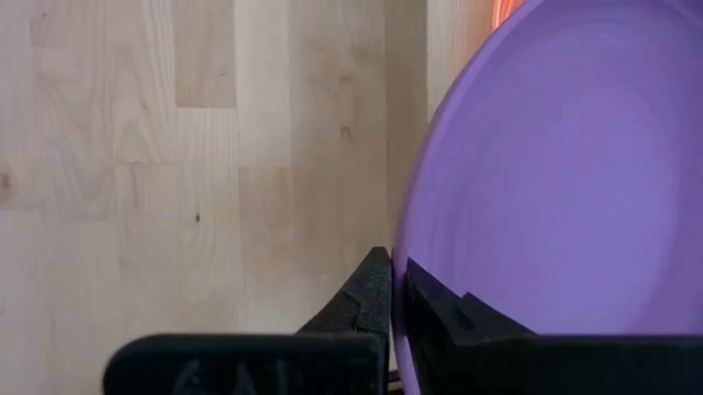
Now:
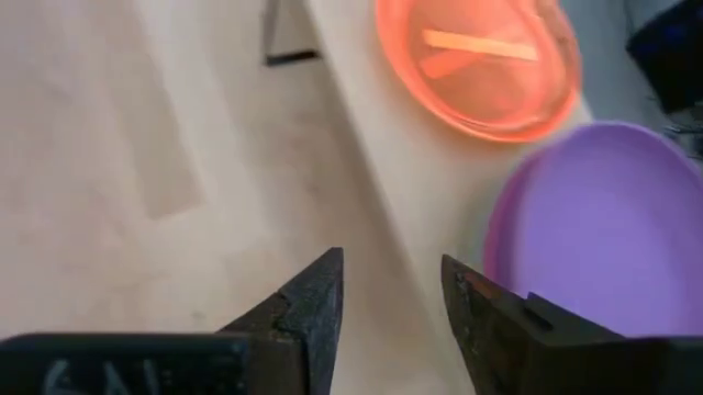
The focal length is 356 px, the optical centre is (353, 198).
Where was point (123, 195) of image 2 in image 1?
[159, 71]
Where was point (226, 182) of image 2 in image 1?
[265, 96]
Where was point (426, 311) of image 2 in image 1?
hidden
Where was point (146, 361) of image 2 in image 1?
on the gripper
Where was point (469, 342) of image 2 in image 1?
on the gripper
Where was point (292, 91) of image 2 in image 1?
[361, 25]
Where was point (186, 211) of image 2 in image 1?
[217, 110]
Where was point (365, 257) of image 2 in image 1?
[371, 217]
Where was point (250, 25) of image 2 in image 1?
out of view
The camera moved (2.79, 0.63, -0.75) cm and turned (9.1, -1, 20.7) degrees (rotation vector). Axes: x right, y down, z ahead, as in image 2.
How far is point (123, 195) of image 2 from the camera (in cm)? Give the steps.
Same point in image 1: (159, 71)
Lens distortion: small
Without the rotation = (159, 71) rotated by (-9.1, 1, -20.7) degrees = (151, 203)
Disparity in x = 151 - 123 = 28 px
Pixels from centre = 151 - 353 = -202 px
Depth = (focal length * move right - pixels from centre * move ahead) / disparity = (356 * 2.79 - (-202) * (-0.75)) / 28 = (993.24 - 151.5) / 28 = 841.74 / 28 = 30.1 cm
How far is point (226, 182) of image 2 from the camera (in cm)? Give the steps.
Same point in image 1: (265, 96)
Lens distortion: small
Without the rotation = (265, 96) rotated by (-9.1, 1, -20.7) degrees = (254, 189)
Disparity in x = 254 - 226 = 28 px
Pixels from centre = 254 - 353 = -99 px
Depth = (focal length * move right - pixels from centre * move ahead) / disparity = (356 * 2.79 - (-99) * (-0.75)) / 28 = (993.24 - 74.25) / 28 = 918.99 / 28 = 32.8 cm
